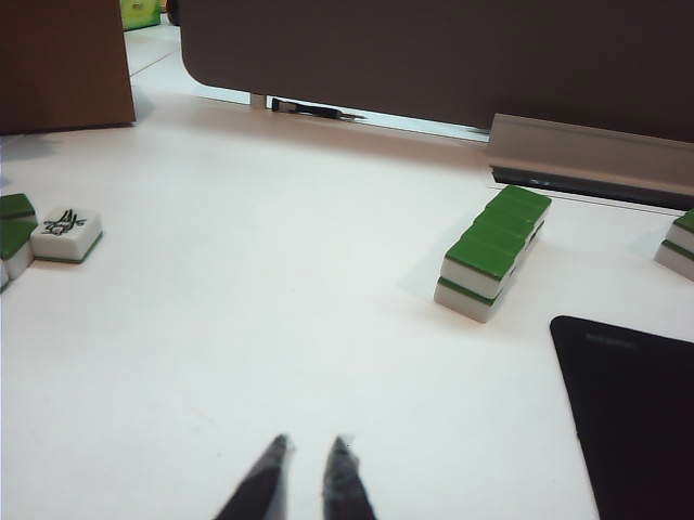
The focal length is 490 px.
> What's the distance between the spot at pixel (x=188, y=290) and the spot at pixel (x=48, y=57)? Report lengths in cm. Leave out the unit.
33.4
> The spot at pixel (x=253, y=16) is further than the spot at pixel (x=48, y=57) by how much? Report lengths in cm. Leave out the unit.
12.0
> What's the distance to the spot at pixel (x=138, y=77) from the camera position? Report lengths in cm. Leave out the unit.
74.1
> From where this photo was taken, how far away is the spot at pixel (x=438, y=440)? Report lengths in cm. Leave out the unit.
27.6
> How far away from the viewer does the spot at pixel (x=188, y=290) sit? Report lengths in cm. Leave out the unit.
35.4
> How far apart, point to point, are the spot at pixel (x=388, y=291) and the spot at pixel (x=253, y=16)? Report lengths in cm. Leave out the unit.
43.7
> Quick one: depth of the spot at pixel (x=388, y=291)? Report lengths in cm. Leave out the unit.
38.4
